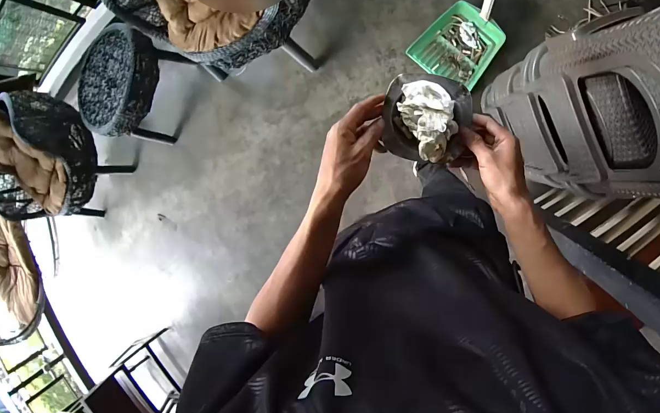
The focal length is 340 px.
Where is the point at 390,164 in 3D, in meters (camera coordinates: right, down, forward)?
(0.237, -0.168, 1.320)

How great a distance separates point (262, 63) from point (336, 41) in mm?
354

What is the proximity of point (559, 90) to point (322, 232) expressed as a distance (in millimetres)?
501

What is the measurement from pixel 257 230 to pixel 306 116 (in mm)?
565

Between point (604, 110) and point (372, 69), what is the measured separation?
0.998 meters

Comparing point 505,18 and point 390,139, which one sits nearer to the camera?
point 390,139

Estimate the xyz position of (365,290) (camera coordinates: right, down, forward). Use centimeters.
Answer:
(3.2, 8.2, 32.6)

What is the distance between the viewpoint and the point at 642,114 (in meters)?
0.353

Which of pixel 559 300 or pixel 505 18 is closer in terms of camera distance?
pixel 559 300

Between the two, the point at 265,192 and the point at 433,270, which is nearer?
the point at 433,270

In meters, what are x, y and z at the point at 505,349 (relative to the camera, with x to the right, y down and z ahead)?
(0.125, 0.113, 0.216)

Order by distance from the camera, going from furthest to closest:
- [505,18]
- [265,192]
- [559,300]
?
[265,192] → [505,18] → [559,300]

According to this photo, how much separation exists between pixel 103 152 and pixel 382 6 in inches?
68.70

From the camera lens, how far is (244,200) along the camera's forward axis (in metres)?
1.535

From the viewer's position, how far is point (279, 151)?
1.450 metres

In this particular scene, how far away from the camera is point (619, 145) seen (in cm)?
41.9

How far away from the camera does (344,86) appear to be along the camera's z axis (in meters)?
1.314

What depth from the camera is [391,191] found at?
4.445ft

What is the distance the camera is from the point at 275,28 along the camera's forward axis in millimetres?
972

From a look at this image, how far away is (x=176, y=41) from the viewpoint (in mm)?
996

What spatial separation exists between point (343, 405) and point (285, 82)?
149.8 centimetres

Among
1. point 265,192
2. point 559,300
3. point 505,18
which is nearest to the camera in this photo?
point 559,300

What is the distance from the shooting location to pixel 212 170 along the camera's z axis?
62.21 inches
